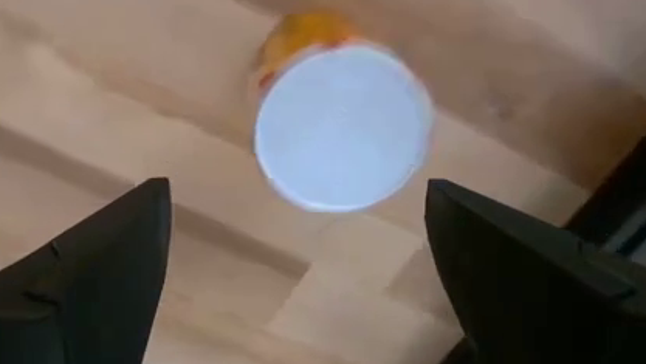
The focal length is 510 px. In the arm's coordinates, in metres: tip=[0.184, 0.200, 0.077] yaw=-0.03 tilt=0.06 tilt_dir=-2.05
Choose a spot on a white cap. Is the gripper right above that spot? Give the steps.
White cap: at (344, 118)
Spot straight below the gripper: (300, 147)
Offset right in the picture ≈ 0.011 m
Offset up in the picture ≈ 0.008 m
Picture right, in the arm's axes = (cos(yaw), sin(yaw)) = (cos(-0.03), sin(-0.03)) = (1.000, -0.030)
Picture up, in the arm's axes = (-sin(yaw), cos(yaw)) = (0.030, 1.000)
Move = offset right * picture right + offset up * picture up = 0.011 * (1.000, -0.030) + 0.008 * (0.030, 1.000) = (0.011, 0.008) m
Target = tip + move = (0.184, 0.200) + (0.011, 0.008) = (0.195, 0.208) m
Distance to move = sqrt(0.011^2 + 0.008^2) = 0.014 m
Lined up (within 0.02 m)? 0.014 < 0.02, so yes
